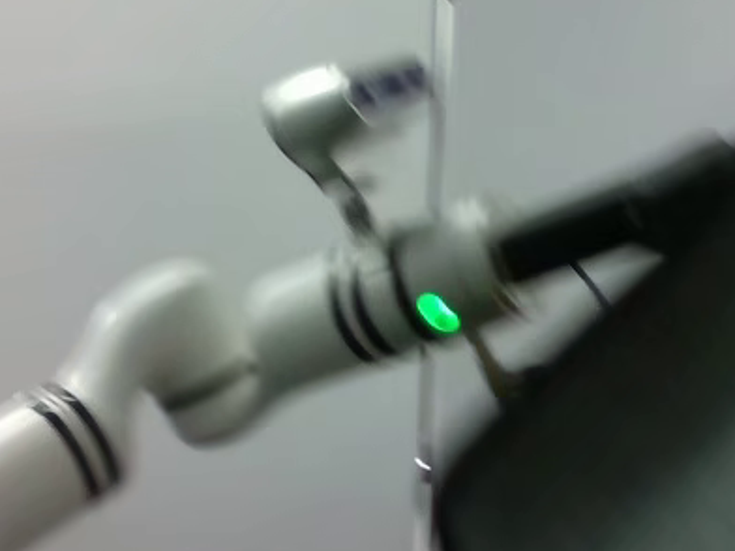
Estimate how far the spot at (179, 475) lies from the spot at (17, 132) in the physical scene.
~260 mm
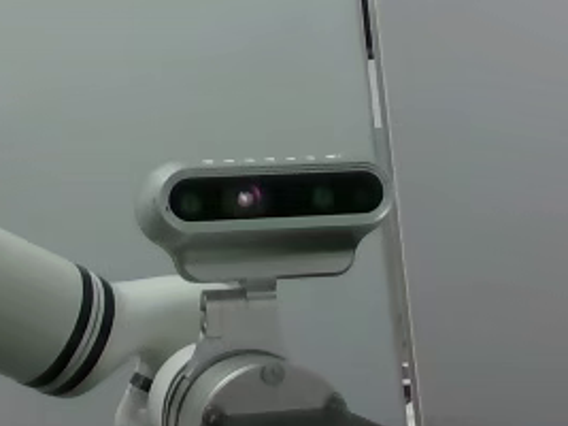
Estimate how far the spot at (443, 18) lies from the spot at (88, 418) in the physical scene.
~294 mm
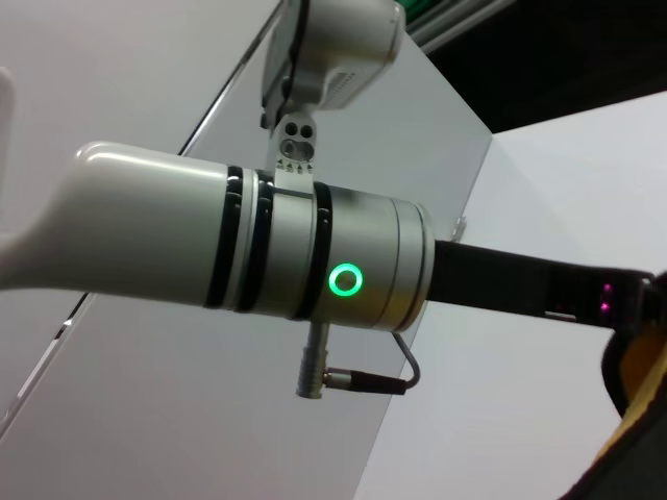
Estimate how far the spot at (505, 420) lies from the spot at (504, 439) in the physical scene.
~20 mm
